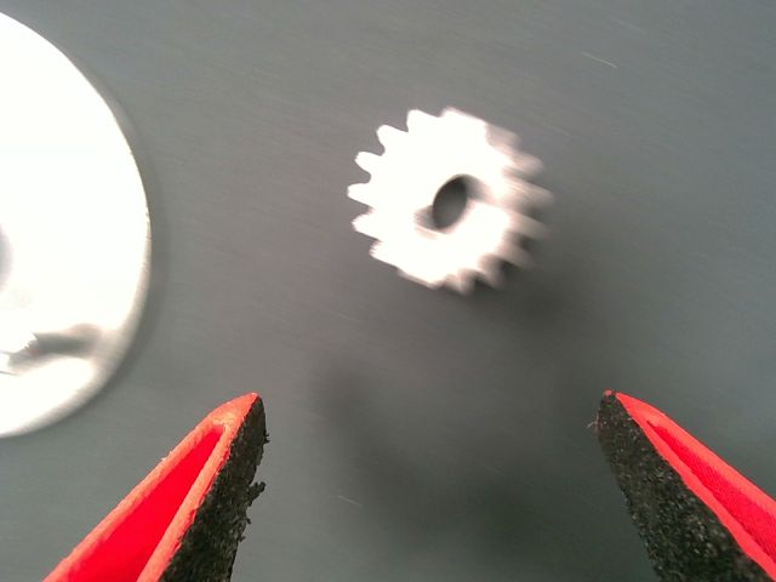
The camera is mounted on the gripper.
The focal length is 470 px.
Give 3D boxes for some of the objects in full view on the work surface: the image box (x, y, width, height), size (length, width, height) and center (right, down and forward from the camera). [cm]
- white gear: [348, 108, 201, 184], [5.0, 4.4, 2.4], [1.8, -2.2, 12.4] cm

